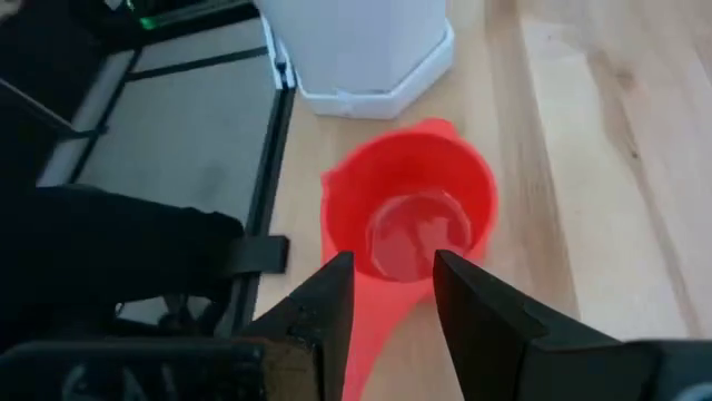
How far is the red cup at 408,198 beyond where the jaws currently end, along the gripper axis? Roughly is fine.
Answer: 12 centimeters
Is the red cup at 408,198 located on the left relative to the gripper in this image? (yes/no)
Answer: no
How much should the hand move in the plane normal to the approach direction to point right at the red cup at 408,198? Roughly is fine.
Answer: right by 2 centimeters / down by 2 centimeters
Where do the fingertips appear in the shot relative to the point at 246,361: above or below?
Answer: above
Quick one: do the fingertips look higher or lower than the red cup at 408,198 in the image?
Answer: lower
